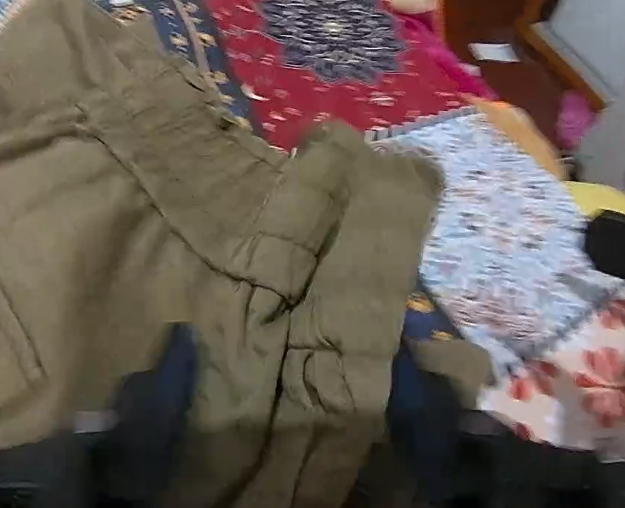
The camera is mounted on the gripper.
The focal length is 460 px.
In terms of distance from the camera, does the point at (x=276, y=308) exceed the point at (x=331, y=29)? -> nope
the depth at the point at (x=388, y=331)? [mm] Roughly is fine. Say it as you would aloud. -> one hundred twenty millimetres
Find the difference in distance from the camera, the point at (x=589, y=233) versus the point at (x=163, y=404). [mm] Roughly is fine. Say it as you would aloud. -> thirty-one millimetres
Depth of the point at (x=308, y=345) from the viewer? [mm] Roughly is fine. Say it as you would aloud. -> one hundred twenty-two millimetres
Checking: how far is the point at (x=331, y=29) from the point at (x=308, y=345)? [mm] Roughly is fine. Say it as you would aloud. -> two hundred seventy-three millimetres
How far is the point at (x=246, y=266) from where the picture was taken? [mm] Roughly is fine. Say it as you would aloud. -> one hundred thirty-three millimetres
